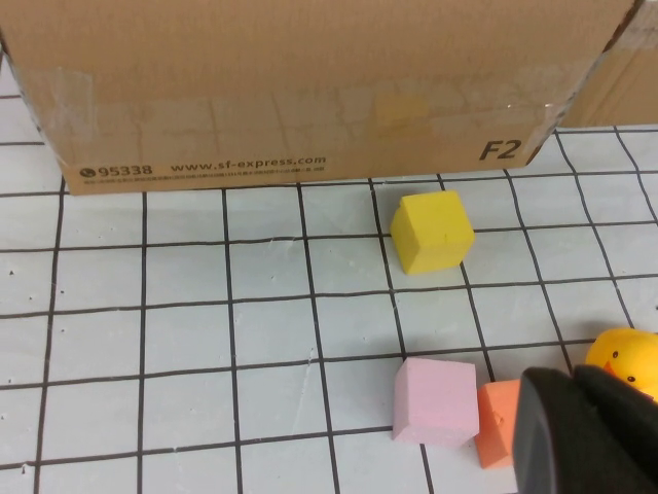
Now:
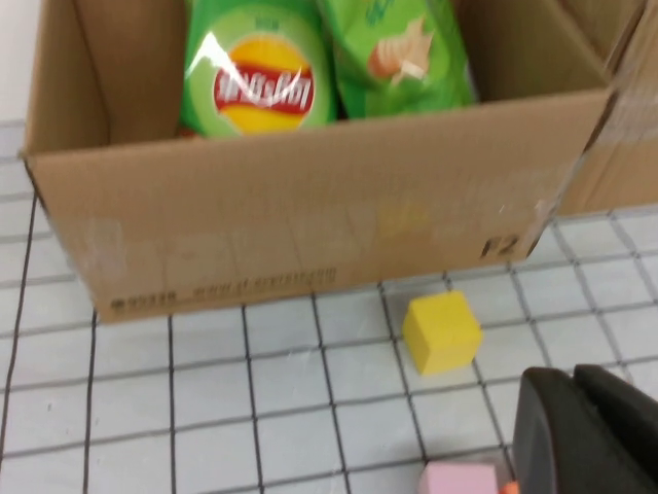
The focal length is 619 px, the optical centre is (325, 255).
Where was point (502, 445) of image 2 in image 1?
[483, 347]
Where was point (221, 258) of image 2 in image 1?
[204, 130]
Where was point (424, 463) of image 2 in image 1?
[402, 358]
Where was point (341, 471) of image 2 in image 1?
[318, 360]
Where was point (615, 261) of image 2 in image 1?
[616, 177]
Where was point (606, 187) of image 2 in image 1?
[617, 97]
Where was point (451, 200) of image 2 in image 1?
[459, 86]
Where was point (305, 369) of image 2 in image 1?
[287, 258]
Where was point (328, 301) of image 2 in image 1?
[315, 191]
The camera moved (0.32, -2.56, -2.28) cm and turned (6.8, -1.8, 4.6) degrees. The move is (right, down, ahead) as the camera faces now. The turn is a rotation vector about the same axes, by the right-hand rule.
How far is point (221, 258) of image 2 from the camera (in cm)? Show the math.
Same point in image 1: (204, 130)
Lens distortion: small
Corrected for the turn = (204, 130) rotated by (-6.8, 1.8, -4.6) degrees = (219, 214)
Shift in y = 214 − 258 = -44 px
Pixels from centre = 214 − 255 = -41 px
Depth = (focal length × move down − pixels from centre × move ahead) ÷ shift = (619 × (-2.56) − (-41) × (-2.28)) ÷ (-44) = (-1584.64 − 93.48) ÷ (-44) = -1678.12 ÷ (-44) = 38.1 cm
